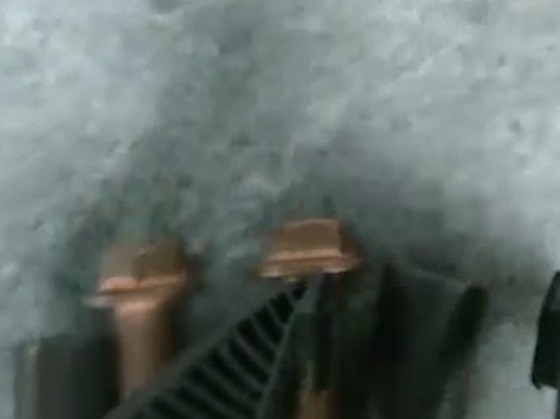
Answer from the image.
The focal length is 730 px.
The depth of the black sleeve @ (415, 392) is 4 inches.
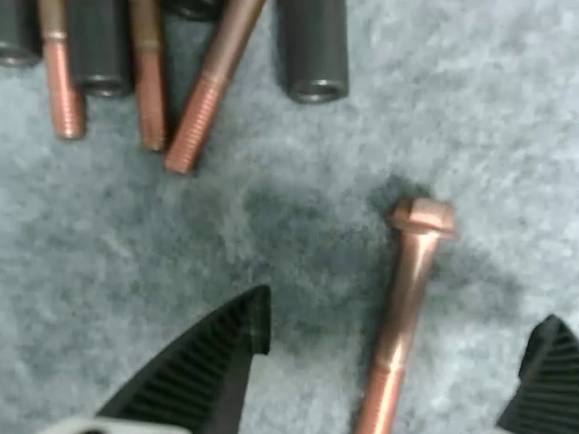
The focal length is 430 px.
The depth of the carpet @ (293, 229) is 5 inches.
